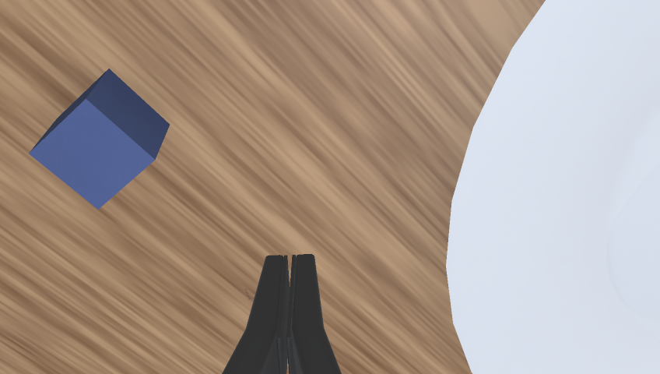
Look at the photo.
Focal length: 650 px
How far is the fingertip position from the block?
5.3 centimeters

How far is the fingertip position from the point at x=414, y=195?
5.1 centimeters

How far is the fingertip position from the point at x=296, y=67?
5.3 centimeters

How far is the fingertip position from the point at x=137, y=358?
8.7 centimeters

